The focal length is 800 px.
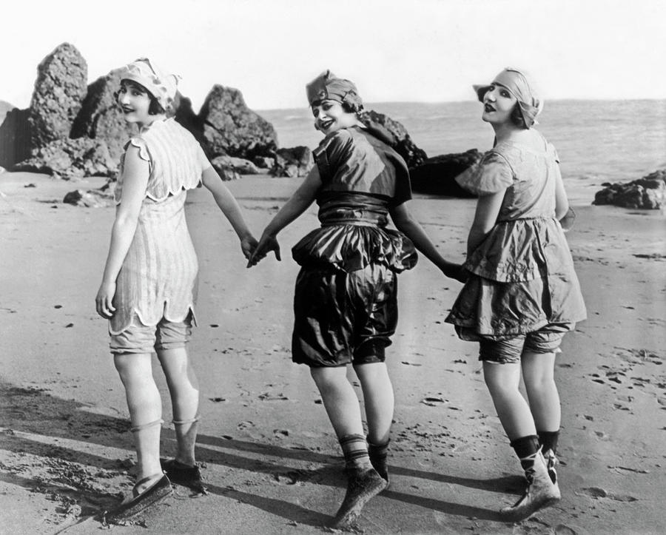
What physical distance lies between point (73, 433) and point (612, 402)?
2.56 meters

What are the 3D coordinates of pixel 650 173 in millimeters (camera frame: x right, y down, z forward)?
(3042, -899, 7695)

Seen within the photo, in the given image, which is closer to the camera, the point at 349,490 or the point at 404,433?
the point at 349,490

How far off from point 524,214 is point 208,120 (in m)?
6.81

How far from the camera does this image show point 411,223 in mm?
3100

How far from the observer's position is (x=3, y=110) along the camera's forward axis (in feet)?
21.1

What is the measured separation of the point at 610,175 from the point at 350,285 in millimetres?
5180

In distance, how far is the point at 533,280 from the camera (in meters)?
2.86

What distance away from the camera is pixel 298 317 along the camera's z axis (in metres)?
2.89

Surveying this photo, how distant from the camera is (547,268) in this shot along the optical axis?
287cm

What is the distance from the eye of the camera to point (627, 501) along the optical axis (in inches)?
120

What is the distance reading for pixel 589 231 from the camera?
7105 millimetres

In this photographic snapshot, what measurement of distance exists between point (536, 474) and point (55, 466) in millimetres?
1873

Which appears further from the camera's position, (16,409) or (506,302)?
(16,409)

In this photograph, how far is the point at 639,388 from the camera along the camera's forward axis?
420 cm

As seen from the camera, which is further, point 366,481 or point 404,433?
point 404,433

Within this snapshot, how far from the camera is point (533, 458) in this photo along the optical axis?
2826 millimetres

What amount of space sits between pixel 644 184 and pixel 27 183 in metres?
6.08

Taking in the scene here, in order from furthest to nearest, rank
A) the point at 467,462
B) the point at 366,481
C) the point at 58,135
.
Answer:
the point at 58,135
the point at 467,462
the point at 366,481

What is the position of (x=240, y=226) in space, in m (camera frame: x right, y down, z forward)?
(-0.35, -0.16, 3.07)

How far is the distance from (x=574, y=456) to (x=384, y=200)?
143 centimetres

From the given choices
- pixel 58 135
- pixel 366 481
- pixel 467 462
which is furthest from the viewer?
pixel 58 135

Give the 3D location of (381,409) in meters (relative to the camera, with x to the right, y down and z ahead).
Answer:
(0.18, 0.52, 2.95)
